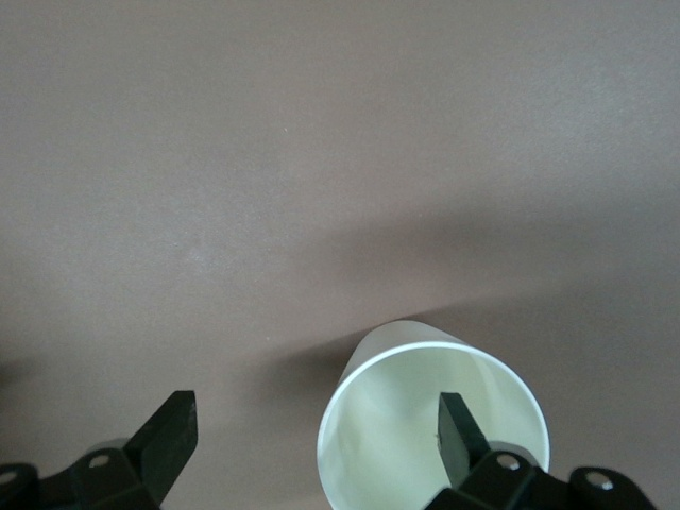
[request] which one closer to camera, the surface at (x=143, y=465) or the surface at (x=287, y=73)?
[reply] the surface at (x=143, y=465)
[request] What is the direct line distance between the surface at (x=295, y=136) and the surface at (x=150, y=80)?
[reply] 8.1 cm
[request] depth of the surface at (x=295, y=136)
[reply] 21.1 cm
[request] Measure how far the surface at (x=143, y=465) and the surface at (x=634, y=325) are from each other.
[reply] 23.1 cm
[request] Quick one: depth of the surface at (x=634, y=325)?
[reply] 21.3 cm
